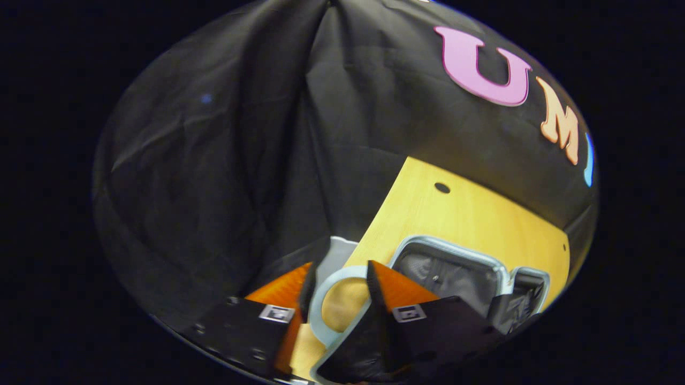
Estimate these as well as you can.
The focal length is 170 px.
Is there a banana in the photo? No, there isn't.
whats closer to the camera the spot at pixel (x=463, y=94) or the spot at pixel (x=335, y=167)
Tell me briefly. That would be the spot at pixel (x=463, y=94).
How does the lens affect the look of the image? Fisheye distortion with dark corners
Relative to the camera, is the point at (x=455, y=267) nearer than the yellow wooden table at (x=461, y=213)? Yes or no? yes
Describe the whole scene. A wide-angle view shows a gripper with orange and black fingers in front of a yellow wooden surface. On or near the surface are a pale blue ring and pale-rimmed shapes with dark insides. Behind them hangs wrinkled black cloth with colorful letters on it.
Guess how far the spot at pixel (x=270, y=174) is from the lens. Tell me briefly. Its depth is about 0.510 m.
